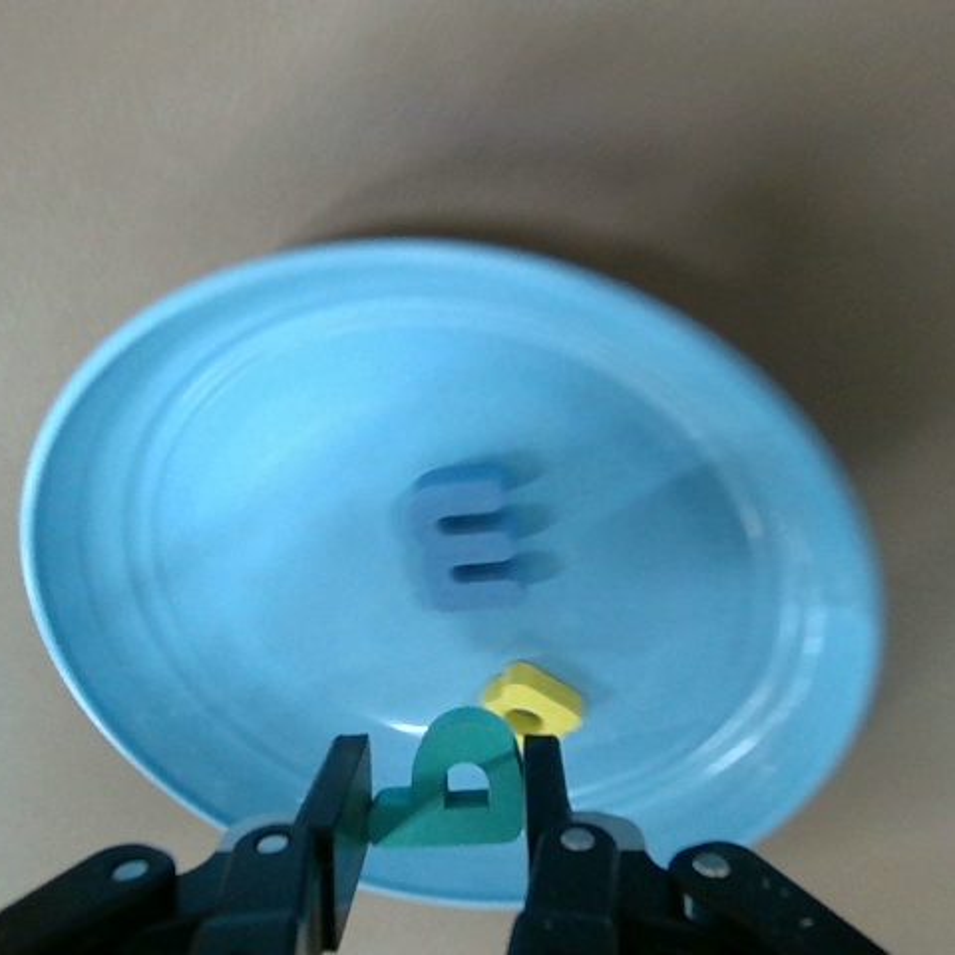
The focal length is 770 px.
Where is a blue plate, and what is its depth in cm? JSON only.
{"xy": [168, 418], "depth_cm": 17.5}
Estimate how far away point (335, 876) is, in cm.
12.6
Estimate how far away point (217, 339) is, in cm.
16.0
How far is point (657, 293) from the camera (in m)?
0.154
